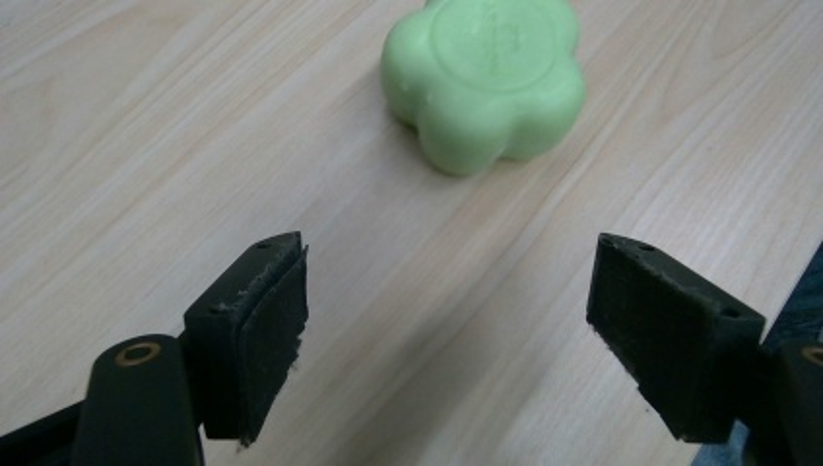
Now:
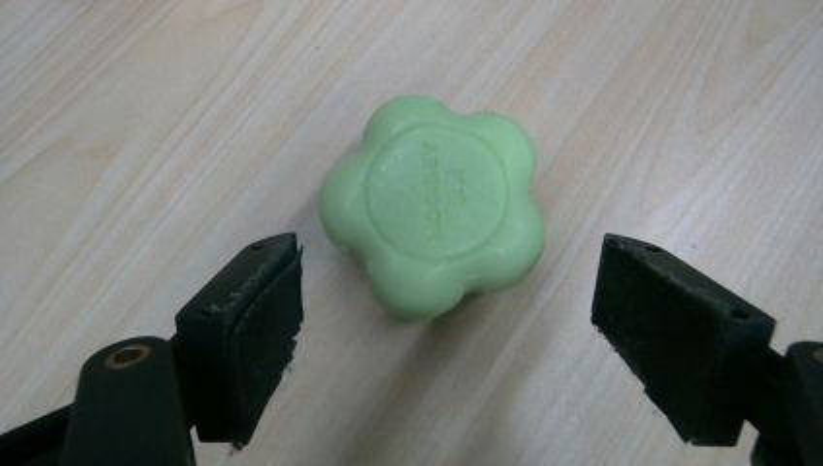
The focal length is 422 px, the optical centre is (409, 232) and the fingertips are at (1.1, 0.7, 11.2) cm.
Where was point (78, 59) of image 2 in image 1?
out of view
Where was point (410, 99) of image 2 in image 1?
out of view
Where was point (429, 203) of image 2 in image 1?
[487, 47]
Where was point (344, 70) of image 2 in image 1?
out of view
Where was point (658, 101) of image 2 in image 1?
[679, 29]
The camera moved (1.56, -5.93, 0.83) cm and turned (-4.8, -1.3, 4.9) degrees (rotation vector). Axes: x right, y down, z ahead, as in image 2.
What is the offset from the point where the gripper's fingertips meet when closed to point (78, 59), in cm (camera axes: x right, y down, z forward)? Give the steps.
Match in image 1: out of view, so can't triangulate
Depth ≈ 16.2 cm
Right of the camera ≈ -12.9 cm
Down from the camera ≈ -6.7 cm
Offset = (right, down, depth) - fingertips = (-12.9, -6.7, 16.2) - (1.1, 0.7, 11.2) = (-14.0, -7.4, 5.0) cm
If I closed now, would that point be between the fingertips? no
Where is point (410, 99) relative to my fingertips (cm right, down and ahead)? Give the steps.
Match in image 1: out of view, so can't triangulate
Depth ≈ 12.2 cm
Right of the camera = (x - centre x) · depth / focal length = (410 - 409) · 12.2 / 422 = 0.0 cm
Down from the camera = (y - centre y) · depth / focal length = (99 - 232) · 12.2 / 422 = -3.8 cm
Offset = (right, down, depth) - fingertips = (0.0, -3.8, 12.2) - (1.1, 0.7, 11.2) = (-1.1, -4.5, 1.0) cm
If I closed now, would that point be between the fingertips? no
